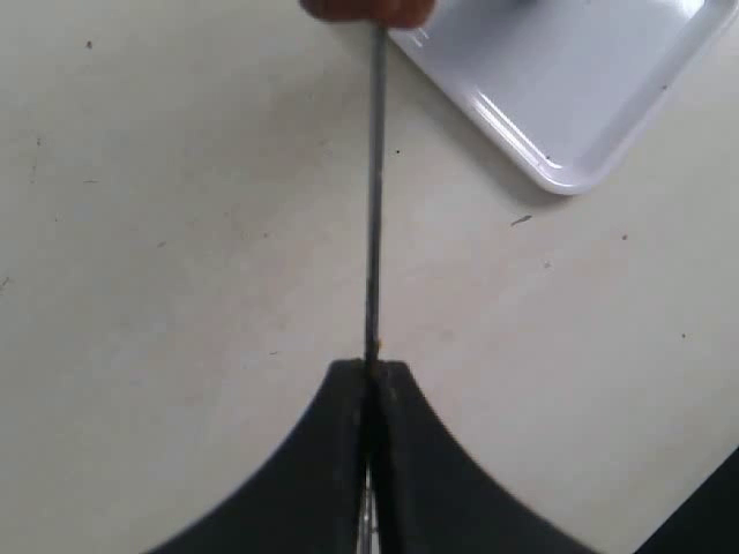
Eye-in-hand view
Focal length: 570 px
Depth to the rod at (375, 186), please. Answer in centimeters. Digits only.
31.4
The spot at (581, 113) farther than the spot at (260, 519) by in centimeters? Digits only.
27.3
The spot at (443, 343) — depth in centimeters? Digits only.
32.9
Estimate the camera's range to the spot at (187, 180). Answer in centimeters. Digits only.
29.4
